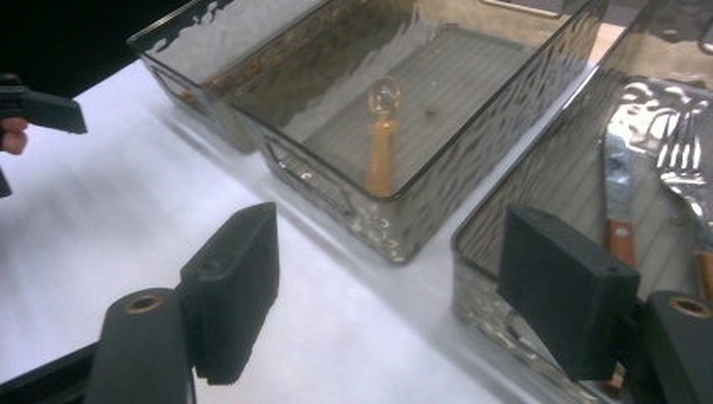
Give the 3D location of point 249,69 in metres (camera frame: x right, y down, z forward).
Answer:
(-0.085, -0.105, 0.291)

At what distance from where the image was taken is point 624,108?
0.279m

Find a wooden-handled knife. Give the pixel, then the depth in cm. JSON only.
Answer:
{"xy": [617, 191], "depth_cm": 23.9}

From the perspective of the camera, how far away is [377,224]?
0.676 feet

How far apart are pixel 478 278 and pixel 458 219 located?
0.330 feet

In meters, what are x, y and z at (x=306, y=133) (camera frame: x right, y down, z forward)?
(-0.044, -0.061, 0.326)

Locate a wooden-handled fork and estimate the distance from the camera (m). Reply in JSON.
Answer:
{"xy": [690, 180], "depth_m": 0.234}

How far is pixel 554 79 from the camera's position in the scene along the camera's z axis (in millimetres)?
270

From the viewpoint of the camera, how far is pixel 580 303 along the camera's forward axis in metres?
0.070

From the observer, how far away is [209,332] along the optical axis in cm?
6.6

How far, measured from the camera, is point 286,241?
0.888ft

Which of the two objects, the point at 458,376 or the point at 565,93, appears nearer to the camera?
the point at 458,376

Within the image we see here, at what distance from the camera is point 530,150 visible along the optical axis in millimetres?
182

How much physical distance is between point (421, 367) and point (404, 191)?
10.0 cm

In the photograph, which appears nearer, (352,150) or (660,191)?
(660,191)

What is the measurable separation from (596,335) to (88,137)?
1.595 feet

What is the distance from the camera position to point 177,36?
37.8cm

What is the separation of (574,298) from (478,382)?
14.5cm

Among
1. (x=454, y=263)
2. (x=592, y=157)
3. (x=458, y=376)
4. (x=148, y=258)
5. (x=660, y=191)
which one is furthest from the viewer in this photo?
(x=148, y=258)

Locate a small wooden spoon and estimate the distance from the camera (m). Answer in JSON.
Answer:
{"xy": [380, 155], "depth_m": 0.284}
